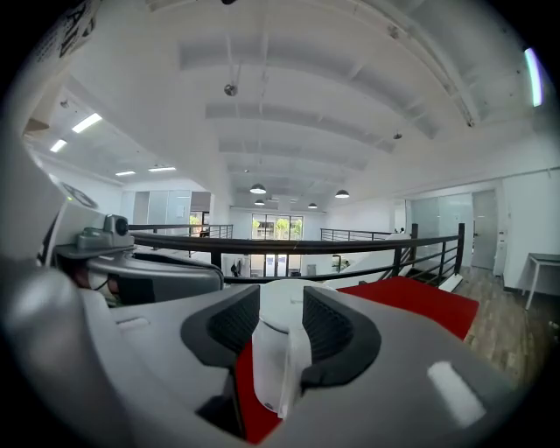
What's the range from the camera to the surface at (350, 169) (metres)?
Somewhere near 4.523 m.

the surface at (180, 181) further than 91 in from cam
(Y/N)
Y

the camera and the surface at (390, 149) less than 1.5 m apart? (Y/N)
N

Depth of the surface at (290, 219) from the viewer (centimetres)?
722.8 cm from the camera.

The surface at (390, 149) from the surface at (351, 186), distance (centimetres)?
approx 241.6 cm

